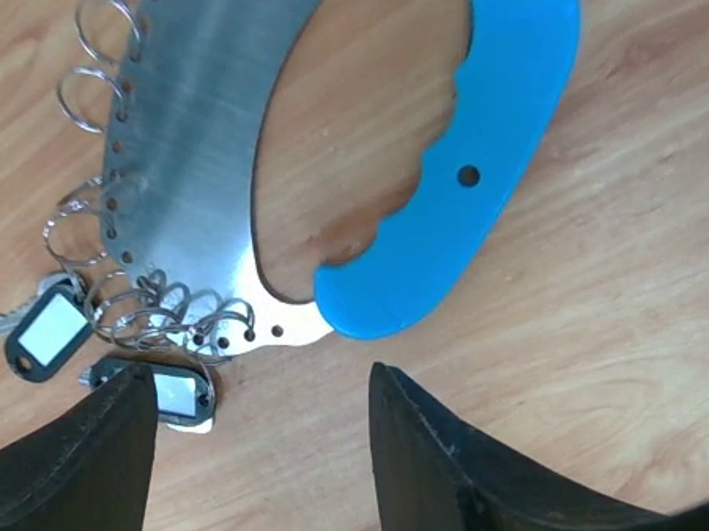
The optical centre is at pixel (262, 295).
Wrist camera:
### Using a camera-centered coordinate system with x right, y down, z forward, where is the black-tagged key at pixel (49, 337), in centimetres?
[-7.6, 1.5, 24.2]

